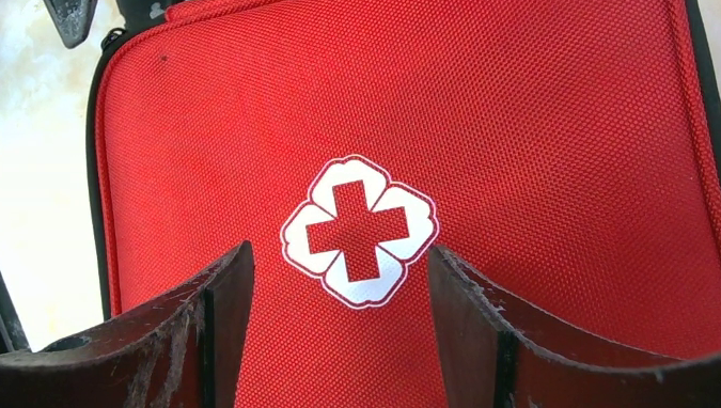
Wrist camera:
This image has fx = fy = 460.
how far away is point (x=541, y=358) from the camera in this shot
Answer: 6.6 centimeters
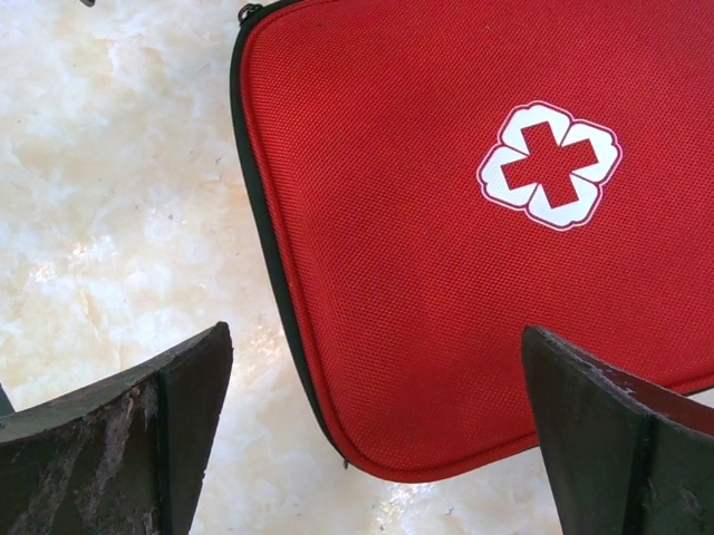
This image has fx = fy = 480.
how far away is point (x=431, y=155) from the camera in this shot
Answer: 21.3 centimeters
